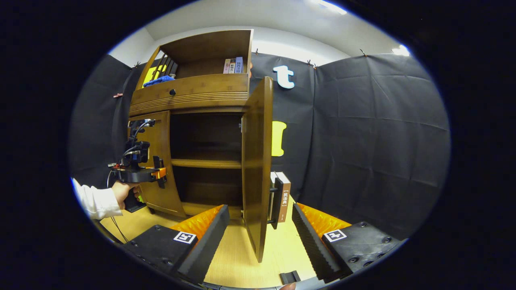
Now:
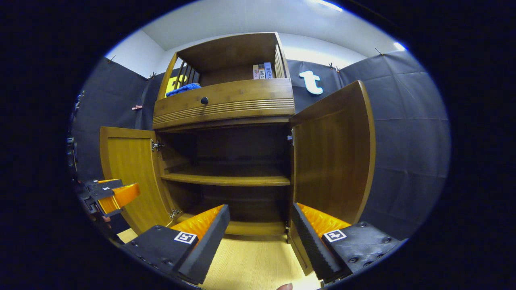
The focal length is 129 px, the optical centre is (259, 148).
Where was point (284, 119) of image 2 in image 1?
[238, 109]
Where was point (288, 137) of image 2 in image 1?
[239, 125]
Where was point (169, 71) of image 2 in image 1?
[150, 62]
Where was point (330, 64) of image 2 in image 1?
[309, 61]
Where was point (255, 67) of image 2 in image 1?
[227, 60]
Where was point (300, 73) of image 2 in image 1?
[275, 67]
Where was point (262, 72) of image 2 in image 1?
[232, 66]
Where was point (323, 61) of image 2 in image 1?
[303, 57]
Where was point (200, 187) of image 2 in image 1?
hidden
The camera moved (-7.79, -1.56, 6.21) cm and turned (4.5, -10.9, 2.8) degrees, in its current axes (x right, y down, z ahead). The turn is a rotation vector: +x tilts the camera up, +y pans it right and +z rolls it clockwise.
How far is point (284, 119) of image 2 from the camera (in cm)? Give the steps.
Same point in image 1: (238, 109)
Lens distortion: too large to triangulate
Estimated depth ≈ 39.9 cm
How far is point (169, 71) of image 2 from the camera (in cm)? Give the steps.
Same point in image 1: (150, 62)
Lens distortion: too large to triangulate
Estimated depth ≈ 42.1 cm
